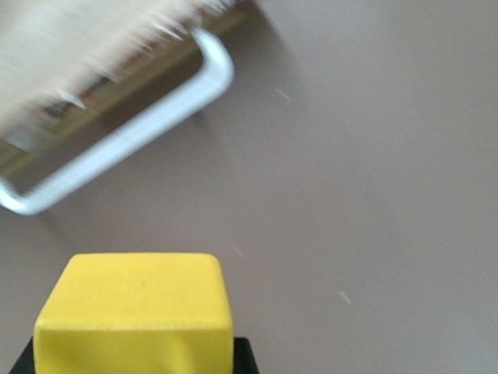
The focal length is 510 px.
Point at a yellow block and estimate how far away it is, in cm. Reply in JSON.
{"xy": [135, 328], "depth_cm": 12.7}
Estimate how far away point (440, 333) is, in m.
0.451
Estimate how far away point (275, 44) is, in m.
0.441
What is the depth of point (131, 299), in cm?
14.2
